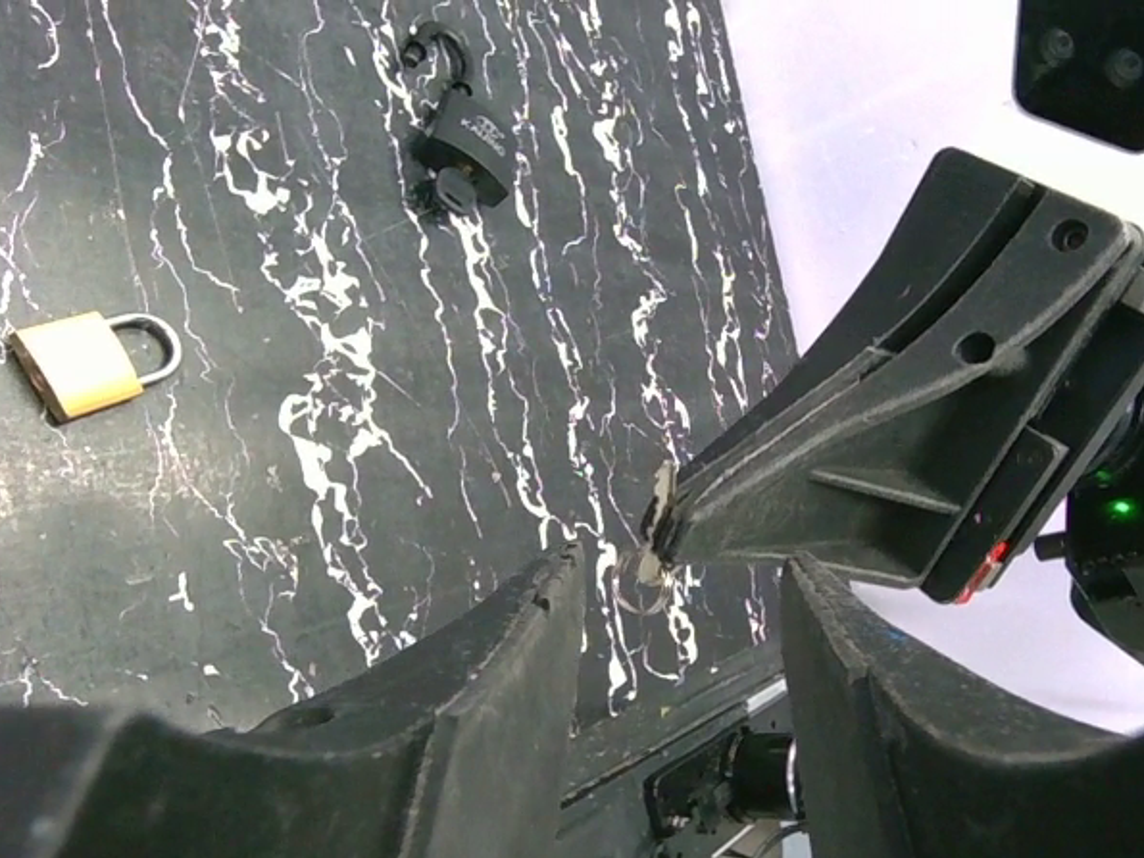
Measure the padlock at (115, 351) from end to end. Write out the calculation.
True size ≈ 5.9 cm
Endpoints: (29, 380), (173, 332)
Size in the image = sqrt((173 - 29)^2 + (380 - 332)^2) = 152 px
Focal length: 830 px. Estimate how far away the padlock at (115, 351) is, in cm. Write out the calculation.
Distance = focal length * true size / size in the image = 830 * 5.9 / 152 = 32.2 cm
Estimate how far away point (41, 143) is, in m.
0.335
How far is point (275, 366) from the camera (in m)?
0.398
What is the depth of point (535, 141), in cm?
57.8
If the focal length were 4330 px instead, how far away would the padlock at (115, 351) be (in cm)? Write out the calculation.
Distance = focal length * true size / size in the image = 4330 * 5.9 / 152 = 168.1 cm
